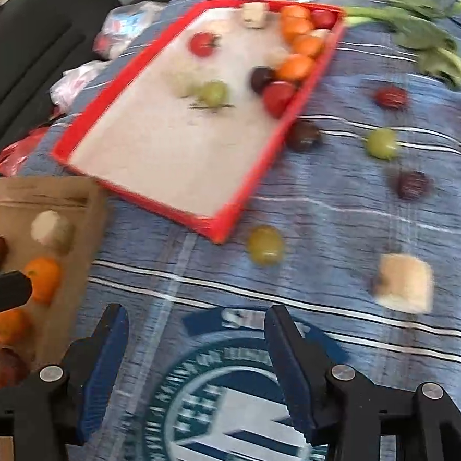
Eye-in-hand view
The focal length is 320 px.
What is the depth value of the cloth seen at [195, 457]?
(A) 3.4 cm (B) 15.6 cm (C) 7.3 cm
(B) 15.6 cm
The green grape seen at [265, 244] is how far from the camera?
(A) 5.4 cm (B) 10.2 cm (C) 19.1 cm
(C) 19.1 cm
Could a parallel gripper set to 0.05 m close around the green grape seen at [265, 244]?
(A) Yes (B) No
(A) Yes
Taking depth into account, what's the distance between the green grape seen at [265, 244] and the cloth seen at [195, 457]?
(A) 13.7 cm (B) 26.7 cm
(A) 13.7 cm
